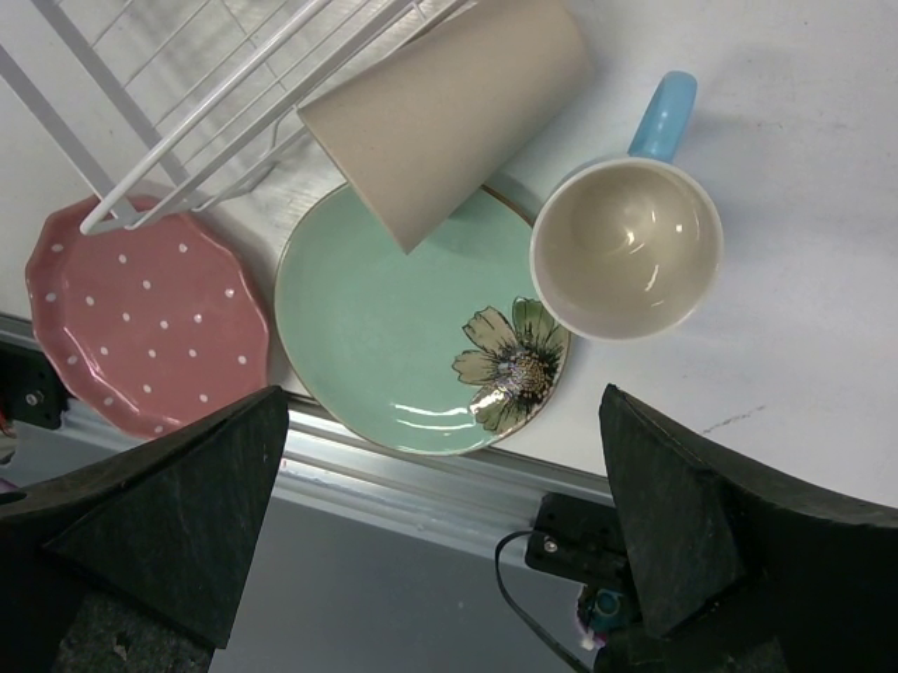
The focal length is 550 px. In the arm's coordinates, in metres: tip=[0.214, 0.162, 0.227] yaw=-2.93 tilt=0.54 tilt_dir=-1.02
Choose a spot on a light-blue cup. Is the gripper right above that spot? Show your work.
Light-blue cup: at (627, 234)
Going straight down, the gripper lands at: (520, 246)
Gap right in the picture: about 0.063 m
Gap up in the picture: about 0.009 m
Picture right, in the arm's axes = (cos(yaw), sin(yaw)) = (cos(-2.93), sin(-2.93)) = (-0.978, -0.210)
Picture up, in the arm's axes = (-sin(yaw), cos(yaw)) = (0.210, -0.978)
Move = gap right * picture right + gap up * picture up = 0.063 * (-0.978, -0.210) + 0.009 * (0.210, -0.978) = (-0.060, -0.022) m
Goal = tip + move = (0.214, 0.162) + (-0.060, -0.022) = (0.154, 0.140) m
Length of the move = sqrt((-0.060)^2 + (-0.022)^2) = 0.064 m
Lined up (within 0.02 m)? 0.064 >= 0.02, so no
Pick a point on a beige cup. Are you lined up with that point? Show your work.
Beige cup: at (425, 125)
Going straight down, the gripper lands at: (520, 246)
Gap right in the picture: about -0.037 m
Gap up in the picture: about 0.070 m
Picture right, in the arm's axes = (cos(yaw), sin(yaw)) = (cos(-2.93), sin(-2.93)) = (-0.978, -0.210)
Picture up, in the arm's axes = (-sin(yaw), cos(yaw)) = (0.210, -0.978)
Move = gap right * picture right + gap up * picture up = -0.037 * (-0.978, -0.210) + 0.070 * (0.210, -0.978) = (0.051, -0.061) m
Goal = tip + move = (0.214, 0.162) + (0.051, -0.061) = (0.265, 0.101) m
Length of the move = sqrt(0.051^2 + (-0.061)^2) = 0.080 m
Lined up (within 0.02 m)? 0.080 >= 0.02, so no
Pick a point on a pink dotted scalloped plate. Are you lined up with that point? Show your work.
Pink dotted scalloped plate: at (150, 325)
Going straight down, the gripper lands at: (520, 246)
Gap right in the picture: about -0.277 m
Gap up in the picture: about -0.071 m
Picture right, in the arm's axes = (cos(yaw), sin(yaw)) = (cos(-2.93), sin(-2.93)) = (-0.978, -0.210)
Picture up, in the arm's axes = (-sin(yaw), cos(yaw)) = (0.210, -0.978)
Move = gap right * picture right + gap up * picture up = -0.277 * (-0.978, -0.210) + (-0.071) * (0.210, -0.978) = (0.256, 0.128) m
Goal = tip + move = (0.214, 0.162) + (0.256, 0.128) = (0.470, 0.290) m
Length of the move = sqrt(0.256^2 + 0.128^2) = 0.286 m
Lined up (within 0.02 m)? 0.286 >= 0.02, so no
